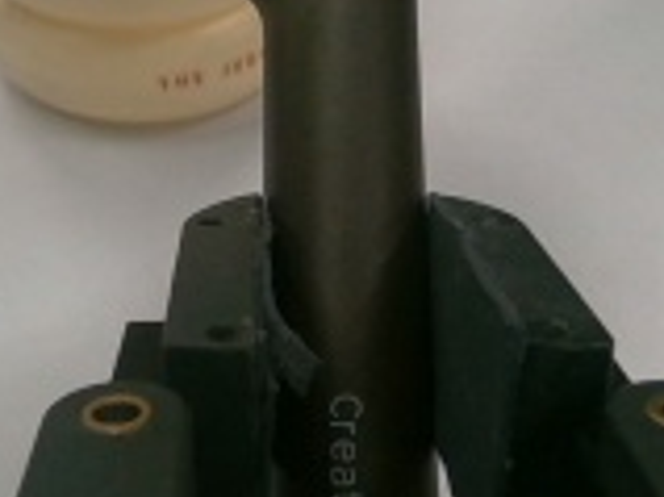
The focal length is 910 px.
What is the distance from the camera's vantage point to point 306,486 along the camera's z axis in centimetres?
8.8

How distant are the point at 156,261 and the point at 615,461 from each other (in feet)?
0.54

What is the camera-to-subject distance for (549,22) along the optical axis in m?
0.29

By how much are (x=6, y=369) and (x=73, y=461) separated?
145mm

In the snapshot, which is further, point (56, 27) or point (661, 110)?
point (661, 110)

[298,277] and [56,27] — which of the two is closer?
[298,277]

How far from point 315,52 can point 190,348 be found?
0.04 m

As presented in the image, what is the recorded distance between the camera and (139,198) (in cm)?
23.3

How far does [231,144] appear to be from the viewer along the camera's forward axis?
0.25 m

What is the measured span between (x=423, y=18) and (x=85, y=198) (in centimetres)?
12.4

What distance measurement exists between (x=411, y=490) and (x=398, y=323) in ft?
0.05

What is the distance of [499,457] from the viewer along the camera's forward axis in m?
0.08

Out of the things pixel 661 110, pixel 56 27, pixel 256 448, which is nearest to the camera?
pixel 256 448

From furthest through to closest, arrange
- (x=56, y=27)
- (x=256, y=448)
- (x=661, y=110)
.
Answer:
(x=661, y=110), (x=56, y=27), (x=256, y=448)

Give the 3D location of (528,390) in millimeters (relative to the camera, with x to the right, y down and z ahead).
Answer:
(16, 11, 74)

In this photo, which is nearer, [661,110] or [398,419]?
[398,419]

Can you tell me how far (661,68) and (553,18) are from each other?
0.04m

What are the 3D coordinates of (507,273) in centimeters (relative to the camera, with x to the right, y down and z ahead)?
(1.5, 0.2, 8.1)

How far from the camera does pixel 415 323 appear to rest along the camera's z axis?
87 mm

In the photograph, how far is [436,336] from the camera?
3.45 inches

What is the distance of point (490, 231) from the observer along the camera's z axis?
3.43 inches

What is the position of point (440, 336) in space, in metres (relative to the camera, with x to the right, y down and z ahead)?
(0.010, 0.008, 0.087)

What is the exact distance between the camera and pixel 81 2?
217 mm
